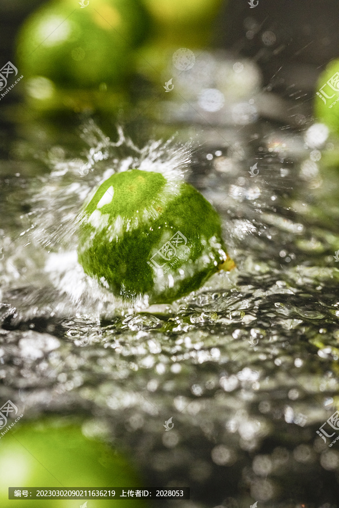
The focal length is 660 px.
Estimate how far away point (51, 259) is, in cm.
27.6
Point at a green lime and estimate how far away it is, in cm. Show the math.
Location: (150, 237)
Edges: (81, 220), (231, 261)
Apparent size = sqrt((231 - 81)^2 + (261 - 220)^2) = 156 px
Physical size ≈ 5.8 cm
Depth = focal length * physical size / apparent size = 660 * 5.8 / 156 = 24.5 cm
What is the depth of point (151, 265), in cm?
24.2
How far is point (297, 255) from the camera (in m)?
0.278
